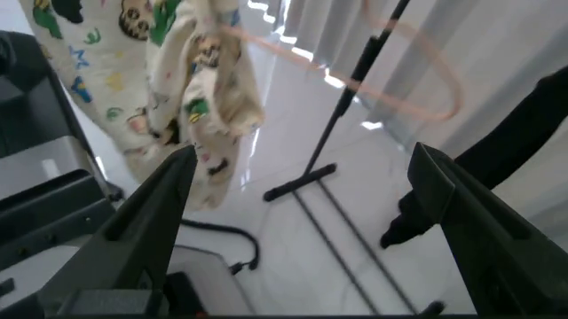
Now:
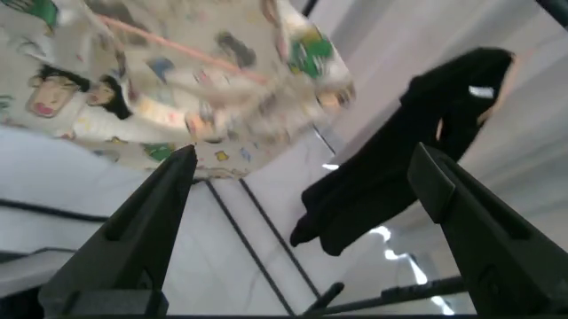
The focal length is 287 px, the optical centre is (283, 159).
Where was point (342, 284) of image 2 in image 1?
[442, 305]
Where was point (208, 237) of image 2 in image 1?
[298, 247]
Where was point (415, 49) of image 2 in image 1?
[511, 42]
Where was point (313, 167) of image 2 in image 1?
[398, 179]
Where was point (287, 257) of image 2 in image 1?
[378, 269]
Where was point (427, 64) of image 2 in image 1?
[527, 56]
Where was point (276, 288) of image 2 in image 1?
[369, 302]
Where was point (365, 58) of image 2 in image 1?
[449, 61]
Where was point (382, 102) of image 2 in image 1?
[474, 104]
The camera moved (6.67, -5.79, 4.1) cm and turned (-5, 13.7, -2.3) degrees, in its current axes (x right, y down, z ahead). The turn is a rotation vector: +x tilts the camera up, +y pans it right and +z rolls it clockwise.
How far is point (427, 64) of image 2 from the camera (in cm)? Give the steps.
Match in image 1: (527, 56)
Lens distortion: small
With the camera's turn undone = (527, 56) rotated by (5, -13.7, 2.3) degrees = (436, 53)
Shift in y = 53 - 64 = -11 px
Pixels from centre = 53 - 159 = -106 px
Depth = (focal length * move down - pixels from centre * move ahead) / shift = (287 * (-5.79) - (-106) * 4.1) / (-11) = (-1661.73 - (-434.6)) / (-11) = -1227.13 / (-11) = 111.6 cm
